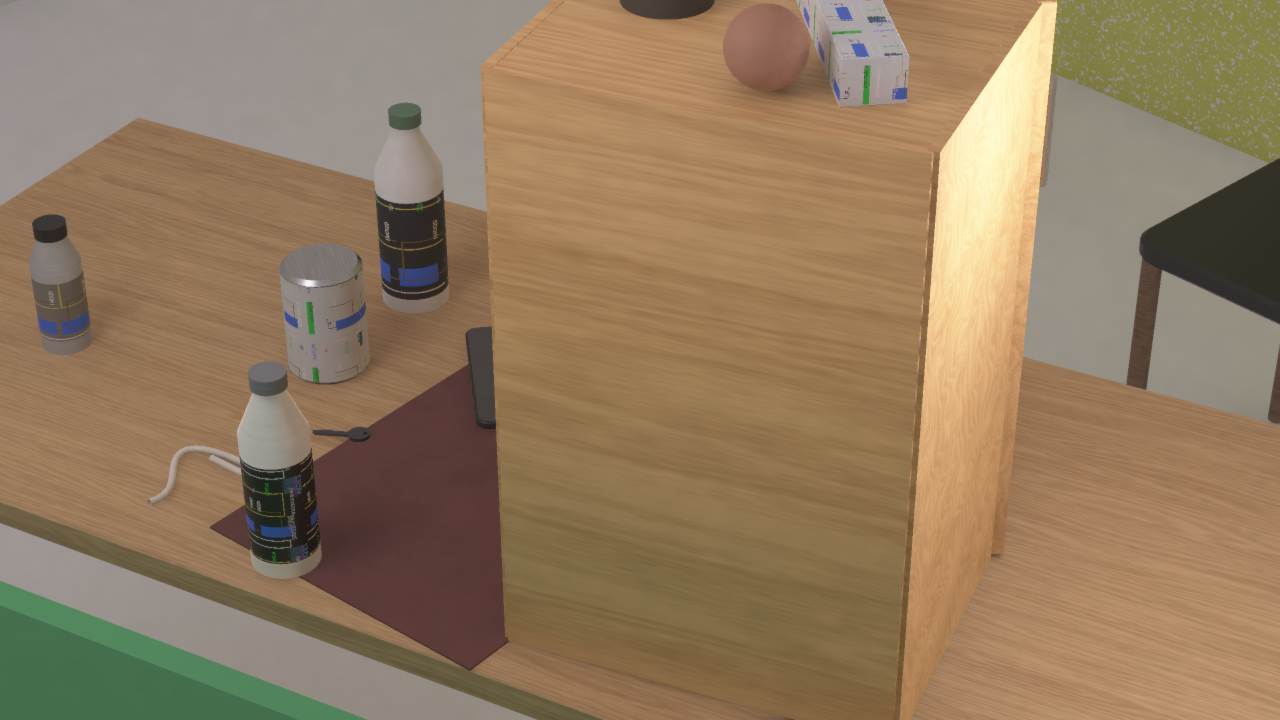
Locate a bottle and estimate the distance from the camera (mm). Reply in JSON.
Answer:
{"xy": [278, 477], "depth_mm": 1896}

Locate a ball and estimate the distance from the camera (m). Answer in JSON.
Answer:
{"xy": [766, 47], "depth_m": 1.551}

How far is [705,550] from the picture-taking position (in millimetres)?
1755

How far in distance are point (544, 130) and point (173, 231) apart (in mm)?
904

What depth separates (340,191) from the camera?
249.9 cm

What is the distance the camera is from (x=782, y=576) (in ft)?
5.70

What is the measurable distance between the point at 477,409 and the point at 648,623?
1.281 feet

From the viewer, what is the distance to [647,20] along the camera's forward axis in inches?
66.21

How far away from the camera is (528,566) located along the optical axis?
1834 mm

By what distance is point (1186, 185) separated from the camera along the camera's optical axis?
14.010 feet

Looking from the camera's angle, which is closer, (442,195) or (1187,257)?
(442,195)

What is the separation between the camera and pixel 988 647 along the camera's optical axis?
6.160ft

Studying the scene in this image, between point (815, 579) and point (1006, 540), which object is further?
point (1006, 540)

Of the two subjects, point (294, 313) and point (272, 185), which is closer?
point (294, 313)

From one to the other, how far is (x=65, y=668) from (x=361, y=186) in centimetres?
101.9

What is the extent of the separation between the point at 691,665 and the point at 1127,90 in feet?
9.64

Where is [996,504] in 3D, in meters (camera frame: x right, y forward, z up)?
(0.287, 1.943, -0.116)

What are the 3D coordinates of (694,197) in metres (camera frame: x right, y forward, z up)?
(0.036, 1.602, 0.108)

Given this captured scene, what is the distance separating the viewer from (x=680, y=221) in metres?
1.62
